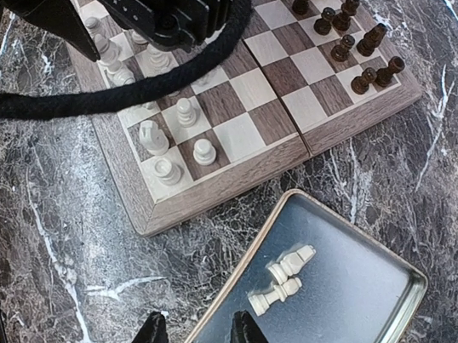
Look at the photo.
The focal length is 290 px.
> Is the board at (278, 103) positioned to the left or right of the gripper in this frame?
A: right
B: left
A: right
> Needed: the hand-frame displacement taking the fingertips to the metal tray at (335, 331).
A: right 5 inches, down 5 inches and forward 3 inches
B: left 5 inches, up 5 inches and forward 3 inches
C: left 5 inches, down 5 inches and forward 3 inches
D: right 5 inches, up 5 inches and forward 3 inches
A: right 5 inches, down 5 inches and forward 3 inches
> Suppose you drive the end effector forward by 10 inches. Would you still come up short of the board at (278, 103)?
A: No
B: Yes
A: No
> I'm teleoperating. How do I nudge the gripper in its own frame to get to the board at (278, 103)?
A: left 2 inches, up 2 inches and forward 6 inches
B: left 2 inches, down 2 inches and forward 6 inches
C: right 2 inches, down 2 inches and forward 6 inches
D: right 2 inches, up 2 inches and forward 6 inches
D: right 2 inches, up 2 inches and forward 6 inches
